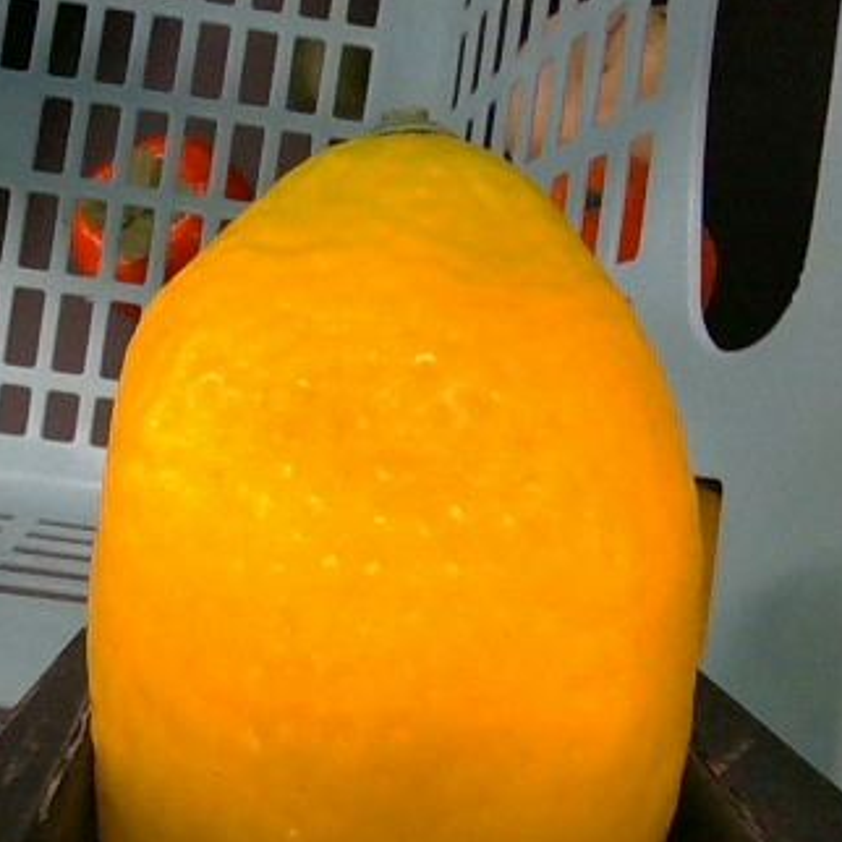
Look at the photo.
gripper-frame vertical shift to the lemon = 2.7 cm up.
